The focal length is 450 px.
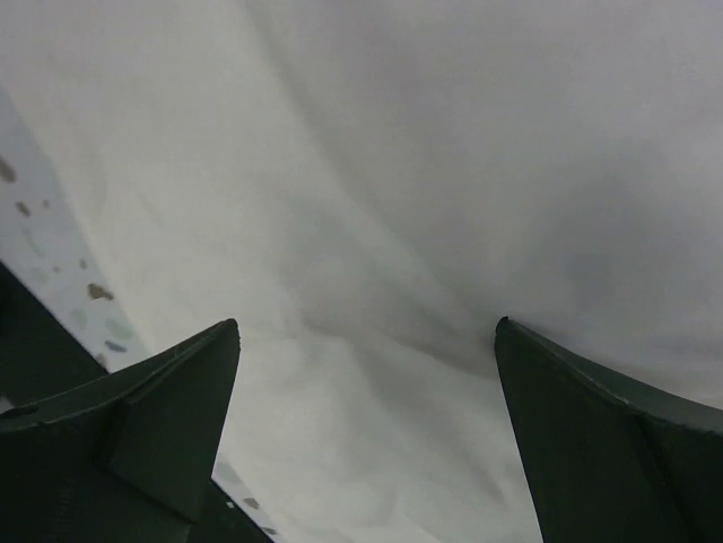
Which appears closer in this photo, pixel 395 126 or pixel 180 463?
pixel 180 463

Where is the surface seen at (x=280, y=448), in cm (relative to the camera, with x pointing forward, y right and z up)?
(22.3, -4.5, -8.6)

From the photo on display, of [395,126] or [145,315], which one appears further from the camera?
[145,315]

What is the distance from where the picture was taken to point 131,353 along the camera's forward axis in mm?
245

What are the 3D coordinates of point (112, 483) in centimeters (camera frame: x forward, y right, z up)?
(7.6, -4.5, -3.6)

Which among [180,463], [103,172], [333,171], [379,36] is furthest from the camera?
[103,172]

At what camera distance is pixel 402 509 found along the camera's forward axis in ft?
0.669

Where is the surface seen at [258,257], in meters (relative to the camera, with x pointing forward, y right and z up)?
(0.182, -0.046, 0.009)

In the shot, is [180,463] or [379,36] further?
[379,36]

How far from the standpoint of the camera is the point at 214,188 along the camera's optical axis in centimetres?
17.8

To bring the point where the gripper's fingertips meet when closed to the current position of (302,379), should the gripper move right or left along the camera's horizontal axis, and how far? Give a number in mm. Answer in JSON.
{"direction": "left", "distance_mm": 29}

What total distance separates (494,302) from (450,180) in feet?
0.141

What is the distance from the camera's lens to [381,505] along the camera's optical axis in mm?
209

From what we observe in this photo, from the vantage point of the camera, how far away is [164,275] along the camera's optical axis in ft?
0.686

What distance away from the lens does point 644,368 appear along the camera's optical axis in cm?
13.6

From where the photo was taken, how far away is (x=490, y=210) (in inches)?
5.40

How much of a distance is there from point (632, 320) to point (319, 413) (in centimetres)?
13.3

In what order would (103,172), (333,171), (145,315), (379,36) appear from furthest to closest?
(145,315)
(103,172)
(333,171)
(379,36)

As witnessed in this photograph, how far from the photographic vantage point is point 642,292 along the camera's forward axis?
128 millimetres

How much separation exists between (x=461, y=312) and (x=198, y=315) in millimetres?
126

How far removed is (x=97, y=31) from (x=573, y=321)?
206 mm

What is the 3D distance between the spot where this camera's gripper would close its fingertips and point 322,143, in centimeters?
6.6

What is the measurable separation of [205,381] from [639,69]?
137 mm

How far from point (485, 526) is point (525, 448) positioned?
0.088 metres

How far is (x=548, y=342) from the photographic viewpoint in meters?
0.120

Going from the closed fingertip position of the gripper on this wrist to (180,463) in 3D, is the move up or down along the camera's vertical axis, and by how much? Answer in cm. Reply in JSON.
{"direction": "down", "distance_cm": 2.5}

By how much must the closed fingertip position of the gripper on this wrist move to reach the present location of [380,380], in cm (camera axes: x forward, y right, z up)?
(3.1, 0.5, -2.3)
